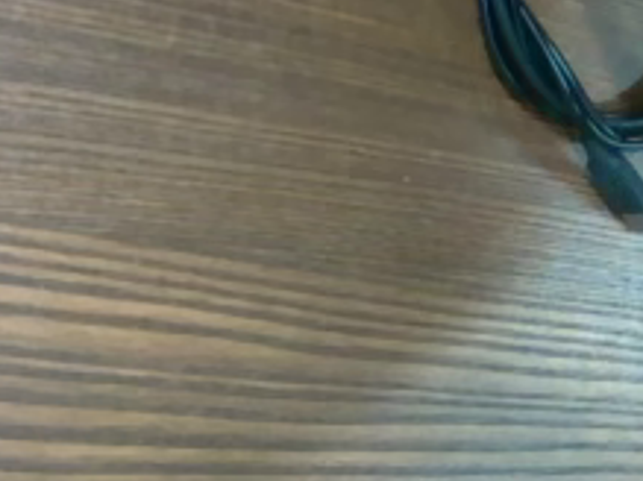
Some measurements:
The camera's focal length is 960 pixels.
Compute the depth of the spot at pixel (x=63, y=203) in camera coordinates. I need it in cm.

26.6

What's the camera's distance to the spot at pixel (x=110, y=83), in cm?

26.8

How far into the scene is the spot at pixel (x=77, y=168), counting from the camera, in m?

0.267

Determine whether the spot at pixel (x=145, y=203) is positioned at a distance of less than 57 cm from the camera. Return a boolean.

true

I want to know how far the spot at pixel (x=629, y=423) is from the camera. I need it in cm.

33.4

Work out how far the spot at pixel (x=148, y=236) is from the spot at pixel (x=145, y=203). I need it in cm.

0.9

